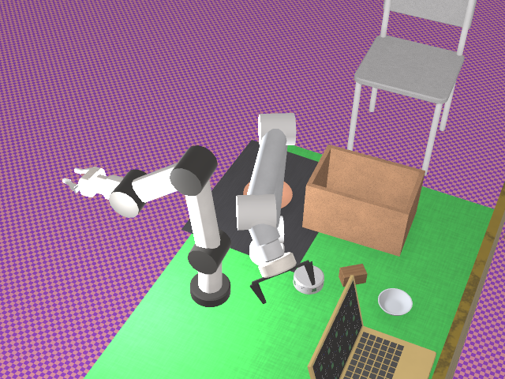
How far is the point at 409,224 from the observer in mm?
2384

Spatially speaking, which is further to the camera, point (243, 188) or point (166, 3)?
point (166, 3)

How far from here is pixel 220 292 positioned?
219.5cm

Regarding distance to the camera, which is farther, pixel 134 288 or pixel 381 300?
pixel 134 288

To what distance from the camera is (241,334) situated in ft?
7.01

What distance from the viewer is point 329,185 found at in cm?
254.0

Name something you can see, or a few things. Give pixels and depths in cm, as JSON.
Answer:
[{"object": "can", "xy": [304, 283], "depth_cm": 222.6}, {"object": "bowl", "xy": [394, 302], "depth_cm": 222.5}]

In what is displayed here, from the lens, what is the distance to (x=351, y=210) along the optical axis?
7.581 feet

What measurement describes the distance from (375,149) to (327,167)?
5.392 ft

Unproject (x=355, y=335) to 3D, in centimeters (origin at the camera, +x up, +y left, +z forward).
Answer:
(-37.7, -26.6, 210.0)

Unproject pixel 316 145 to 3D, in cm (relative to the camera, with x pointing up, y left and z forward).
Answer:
(22.0, -32.0, 408.6)

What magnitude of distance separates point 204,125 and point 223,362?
7.383ft

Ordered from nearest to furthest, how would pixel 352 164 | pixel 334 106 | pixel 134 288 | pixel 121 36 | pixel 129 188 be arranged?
pixel 129 188 < pixel 352 164 < pixel 134 288 < pixel 334 106 < pixel 121 36

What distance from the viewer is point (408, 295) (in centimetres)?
221.5

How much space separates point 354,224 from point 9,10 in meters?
3.39

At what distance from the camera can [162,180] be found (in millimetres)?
1965

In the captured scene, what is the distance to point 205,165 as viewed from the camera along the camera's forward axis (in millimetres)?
1927

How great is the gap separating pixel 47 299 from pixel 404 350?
1738 millimetres
